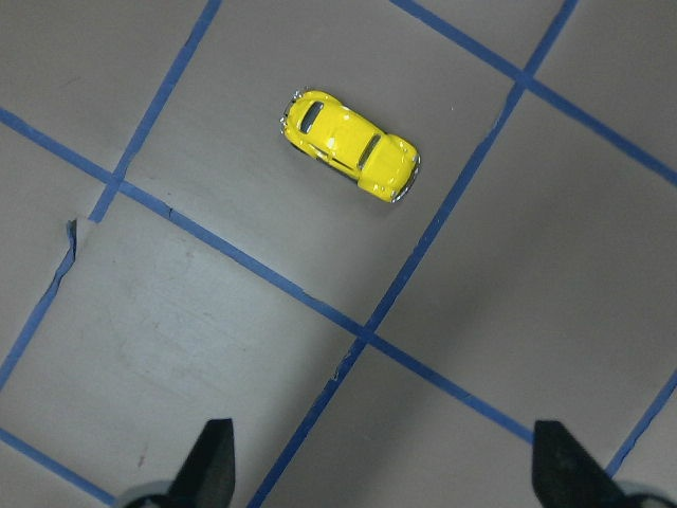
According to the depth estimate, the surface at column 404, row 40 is 39.1 cm from the camera.
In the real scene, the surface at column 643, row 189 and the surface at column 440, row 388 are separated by 23.3 cm, point to point.
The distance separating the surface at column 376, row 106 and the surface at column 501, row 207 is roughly 13.2 cm.
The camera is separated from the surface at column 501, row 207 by 40.2 cm.
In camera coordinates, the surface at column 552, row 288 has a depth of 40.8 cm.
